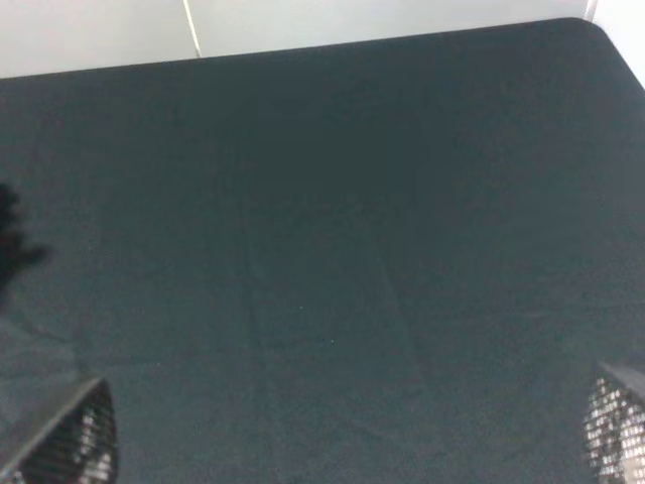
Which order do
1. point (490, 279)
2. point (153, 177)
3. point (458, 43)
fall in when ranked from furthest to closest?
point (458, 43), point (153, 177), point (490, 279)

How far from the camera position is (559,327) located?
41.7 centimetres

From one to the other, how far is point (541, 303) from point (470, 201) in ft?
0.358

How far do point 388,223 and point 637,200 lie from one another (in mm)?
199

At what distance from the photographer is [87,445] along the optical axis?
10.4 centimetres

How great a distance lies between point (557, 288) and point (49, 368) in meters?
0.359

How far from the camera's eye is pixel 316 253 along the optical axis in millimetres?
475

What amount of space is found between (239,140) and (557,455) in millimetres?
375

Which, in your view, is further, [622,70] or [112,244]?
[622,70]

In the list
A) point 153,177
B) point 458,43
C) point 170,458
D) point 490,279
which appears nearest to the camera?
point 170,458

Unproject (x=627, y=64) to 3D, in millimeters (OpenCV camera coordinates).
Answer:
(310, -183, 618)

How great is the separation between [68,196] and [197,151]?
0.119m

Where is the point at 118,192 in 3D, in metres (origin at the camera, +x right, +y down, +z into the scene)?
(-0.177, -0.047, 0.536)

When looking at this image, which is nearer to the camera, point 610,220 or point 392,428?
point 392,428

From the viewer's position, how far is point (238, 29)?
663 millimetres

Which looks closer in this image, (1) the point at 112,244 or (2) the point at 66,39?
(1) the point at 112,244

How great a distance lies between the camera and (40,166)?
0.565m

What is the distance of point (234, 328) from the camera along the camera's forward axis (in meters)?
0.435

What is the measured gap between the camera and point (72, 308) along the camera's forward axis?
45.4 centimetres

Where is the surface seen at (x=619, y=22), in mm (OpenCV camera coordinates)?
(311, -231, 636)

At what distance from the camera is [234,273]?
0.468 m

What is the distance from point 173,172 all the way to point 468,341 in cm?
29.9

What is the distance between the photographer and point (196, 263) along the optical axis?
0.477 meters
